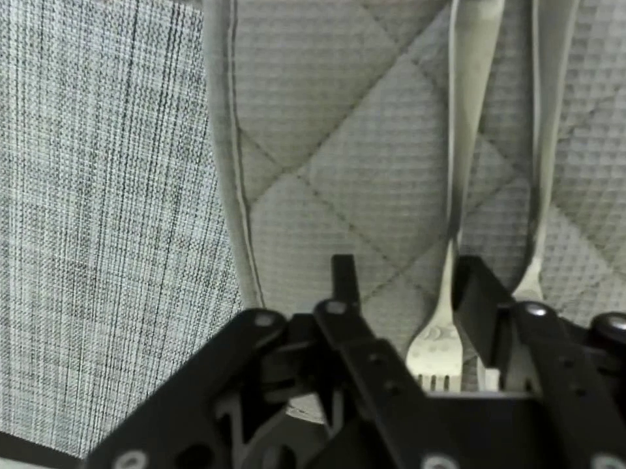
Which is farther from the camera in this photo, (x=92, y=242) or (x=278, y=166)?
(x=92, y=242)

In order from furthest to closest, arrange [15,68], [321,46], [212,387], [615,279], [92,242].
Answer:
[92,242]
[15,68]
[615,279]
[321,46]
[212,387]

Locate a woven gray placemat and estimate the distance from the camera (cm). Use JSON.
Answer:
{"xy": [53, 196], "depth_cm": 30.1}

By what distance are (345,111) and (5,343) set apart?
1.115 feet

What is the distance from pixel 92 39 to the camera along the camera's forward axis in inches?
10.11

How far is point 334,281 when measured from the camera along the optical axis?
0.146 metres

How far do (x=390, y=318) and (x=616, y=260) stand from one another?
8.1 centimetres

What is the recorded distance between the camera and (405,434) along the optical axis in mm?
74

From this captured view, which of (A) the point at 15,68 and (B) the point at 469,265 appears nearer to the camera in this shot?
(B) the point at 469,265

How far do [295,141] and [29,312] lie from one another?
0.938ft

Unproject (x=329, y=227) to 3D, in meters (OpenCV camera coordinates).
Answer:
(0.006, -0.003, 0.167)

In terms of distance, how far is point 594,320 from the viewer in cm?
12.1

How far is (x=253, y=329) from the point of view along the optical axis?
115 mm

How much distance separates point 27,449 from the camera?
410mm

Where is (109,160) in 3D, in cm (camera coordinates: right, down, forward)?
(-12.2, -4.4, 28.7)

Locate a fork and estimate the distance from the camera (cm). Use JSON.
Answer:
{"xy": [437, 352], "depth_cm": 18.6}

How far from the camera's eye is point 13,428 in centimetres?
39.9

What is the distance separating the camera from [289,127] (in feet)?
0.501

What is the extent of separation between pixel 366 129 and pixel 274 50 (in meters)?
0.037
